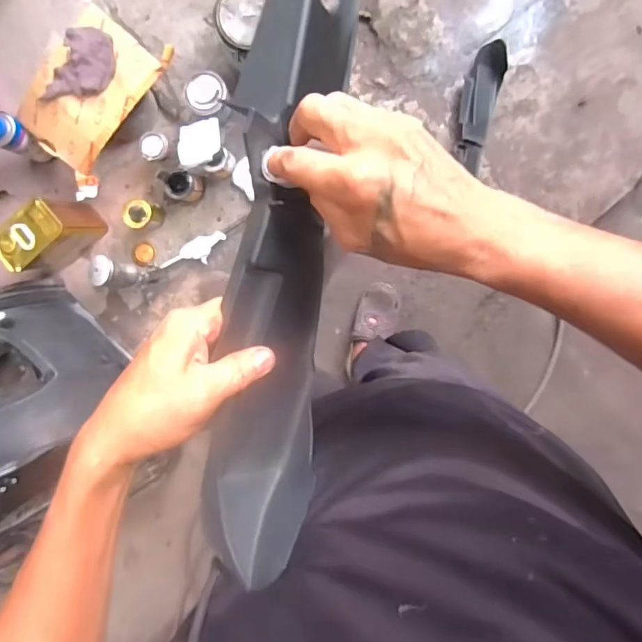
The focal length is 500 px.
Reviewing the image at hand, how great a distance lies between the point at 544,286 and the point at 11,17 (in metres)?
1.527

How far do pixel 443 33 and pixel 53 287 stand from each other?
119.3 centimetres

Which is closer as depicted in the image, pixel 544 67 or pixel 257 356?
pixel 257 356

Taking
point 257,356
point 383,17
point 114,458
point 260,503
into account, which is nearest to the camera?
point 114,458

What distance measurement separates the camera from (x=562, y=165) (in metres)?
1.243

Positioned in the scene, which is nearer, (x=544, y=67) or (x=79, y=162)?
(x=79, y=162)

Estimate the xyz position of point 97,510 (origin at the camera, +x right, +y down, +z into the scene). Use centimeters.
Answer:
(-14.3, 11.8, 32.2)

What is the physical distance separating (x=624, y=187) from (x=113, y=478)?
54.59 inches

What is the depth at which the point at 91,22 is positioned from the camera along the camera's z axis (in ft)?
3.291

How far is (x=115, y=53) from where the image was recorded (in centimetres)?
101.3

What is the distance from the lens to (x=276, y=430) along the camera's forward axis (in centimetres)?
39.8

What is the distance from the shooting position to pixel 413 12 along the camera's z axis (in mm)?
1177

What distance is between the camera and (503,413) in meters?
0.470

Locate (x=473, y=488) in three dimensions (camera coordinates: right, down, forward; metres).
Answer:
(0.092, 0.101, 0.335)

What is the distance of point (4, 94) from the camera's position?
48.15 inches

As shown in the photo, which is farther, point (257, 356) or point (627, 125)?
point (627, 125)

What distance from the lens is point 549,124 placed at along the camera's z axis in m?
1.237

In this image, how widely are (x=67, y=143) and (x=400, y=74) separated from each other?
82.4 centimetres

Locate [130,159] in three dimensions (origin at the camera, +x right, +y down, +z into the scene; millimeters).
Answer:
(-507, -429, 1248)

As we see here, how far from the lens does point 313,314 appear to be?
0.395 metres

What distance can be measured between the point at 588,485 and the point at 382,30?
114.3 centimetres

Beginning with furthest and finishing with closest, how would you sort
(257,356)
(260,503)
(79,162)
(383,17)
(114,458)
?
(383,17) → (79,162) → (260,503) → (257,356) → (114,458)

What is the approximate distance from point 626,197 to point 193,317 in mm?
1323
